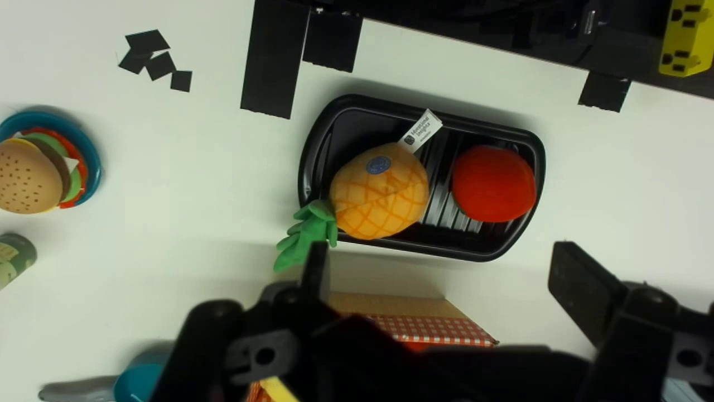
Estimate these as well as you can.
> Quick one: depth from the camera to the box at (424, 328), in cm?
around 43.0 cm
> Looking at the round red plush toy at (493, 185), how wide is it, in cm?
around 7.9 cm
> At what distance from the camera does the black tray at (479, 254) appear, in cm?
around 46.3 cm
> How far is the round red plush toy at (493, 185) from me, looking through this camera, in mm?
around 385 mm
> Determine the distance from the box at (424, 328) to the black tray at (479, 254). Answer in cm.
around 10.5 cm
